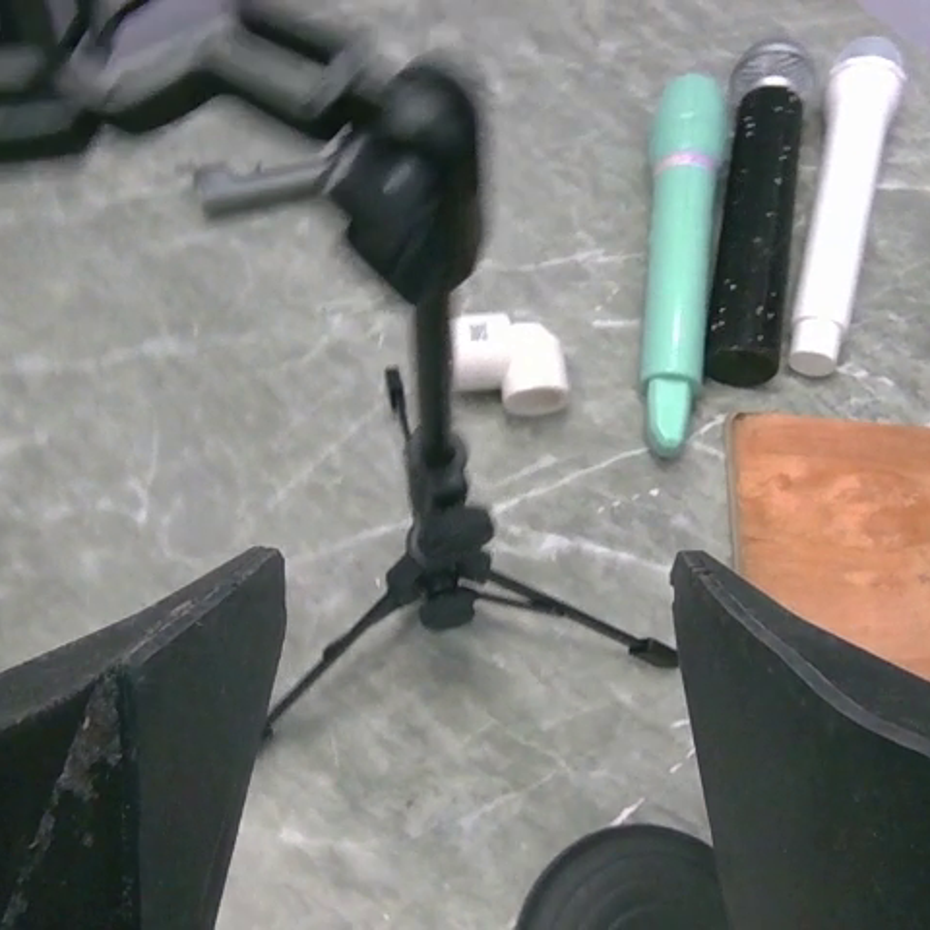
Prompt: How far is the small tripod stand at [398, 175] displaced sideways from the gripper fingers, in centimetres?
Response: left 1 centimetre

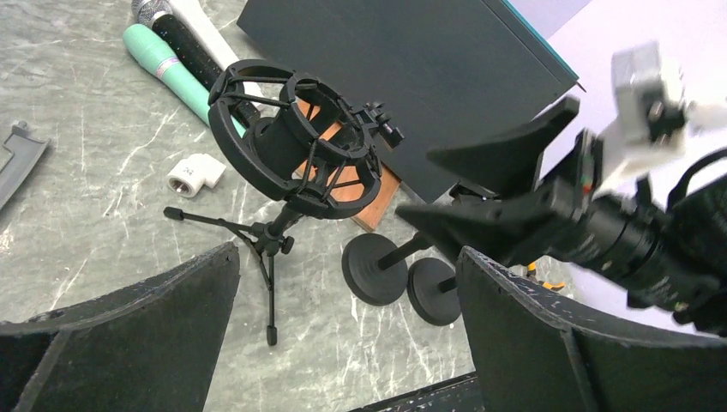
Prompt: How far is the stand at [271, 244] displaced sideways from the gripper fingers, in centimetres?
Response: left 10 centimetres

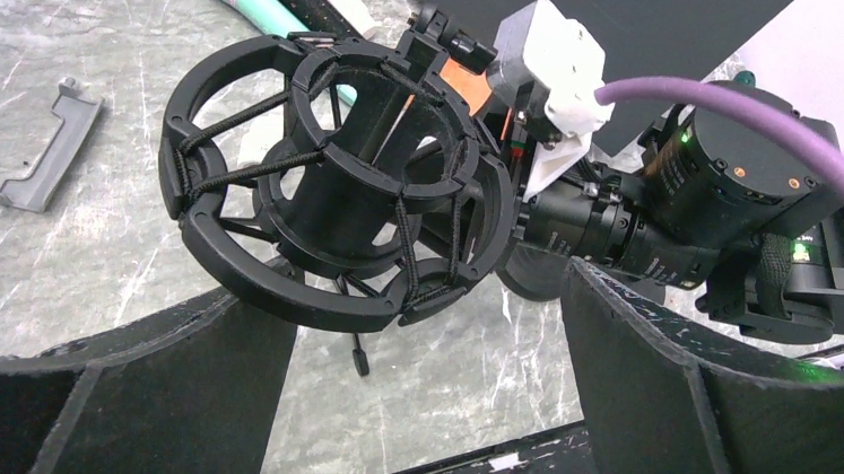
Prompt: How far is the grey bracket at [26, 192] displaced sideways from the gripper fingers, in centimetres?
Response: left 31 centimetres

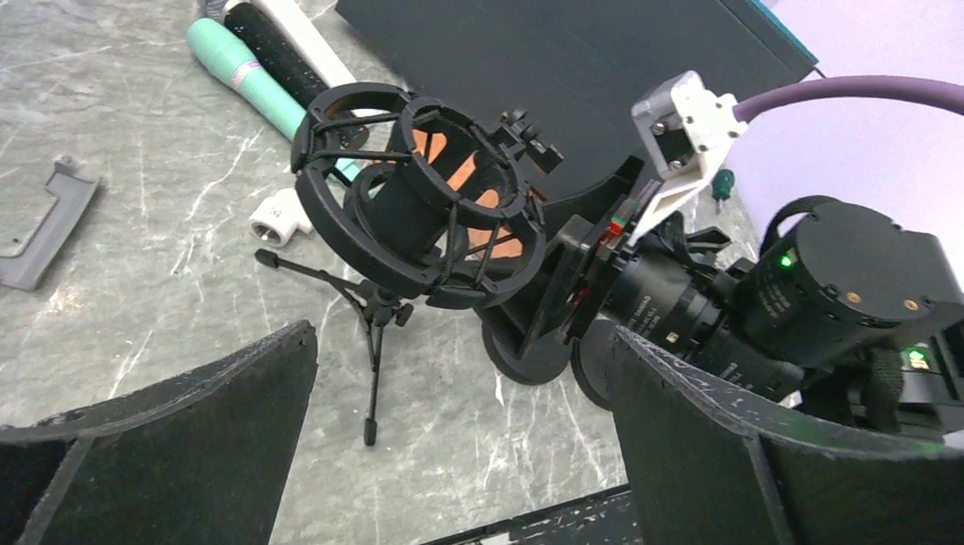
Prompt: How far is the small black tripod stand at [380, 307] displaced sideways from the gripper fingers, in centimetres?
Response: left 8 centimetres

